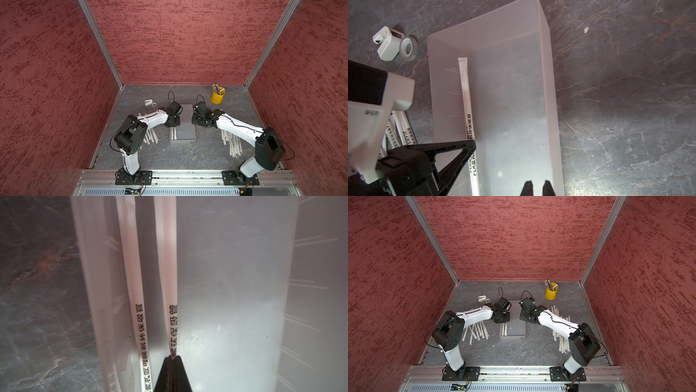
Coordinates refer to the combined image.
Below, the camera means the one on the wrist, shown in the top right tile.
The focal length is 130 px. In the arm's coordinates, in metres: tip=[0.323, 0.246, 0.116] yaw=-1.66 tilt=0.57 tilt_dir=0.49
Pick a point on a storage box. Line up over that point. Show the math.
Storage box: at (513, 89)
Spot straight below the gripper: (560, 152)
Gap right in the image ≈ -0.075 m
Gap up in the image ≈ 0.088 m
Image right, in the arm's axes = (cos(yaw), sin(yaw)) = (cos(-1.66), sin(-1.66)) = (-0.089, -0.996)
Image up, in the arm's axes = (-sin(yaw), cos(yaw)) = (0.996, -0.089)
Move = gap right × image right + gap up × image up = -0.075 × (-0.089, -0.996) + 0.088 × (0.996, -0.089) = (0.094, 0.067) m
Goal = tip + move = (0.323, 0.246) + (0.094, 0.067) = (0.417, 0.313) m
Distance to move = √(0.094² + 0.067²) = 0.115 m
Lined up before the move (within 0.02 m)? 0.115 ≥ 0.02, so no
